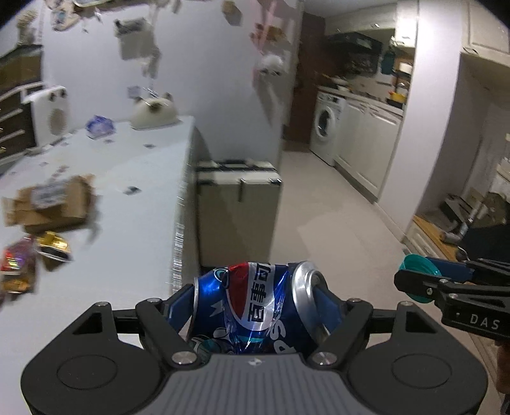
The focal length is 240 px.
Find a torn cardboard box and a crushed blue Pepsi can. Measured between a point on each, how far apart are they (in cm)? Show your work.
Torn cardboard box: at (71, 212), depth ≈ 23.9 cm
Crushed blue Pepsi can: at (248, 307), depth ≈ 12.7 cm
Difference across the image ≈ 24.0 cm
Depth difference = 23.9 - 12.7 = 11.2 cm
Straight-line distance = √(difference across the image² + depth difference²) = √(24.0² + 11.2²) = 26.5 cm
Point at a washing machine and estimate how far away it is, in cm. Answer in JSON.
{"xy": [330, 105], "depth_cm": 234.2}
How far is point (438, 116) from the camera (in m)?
1.052
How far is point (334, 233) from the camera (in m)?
1.578
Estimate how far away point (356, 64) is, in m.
2.277
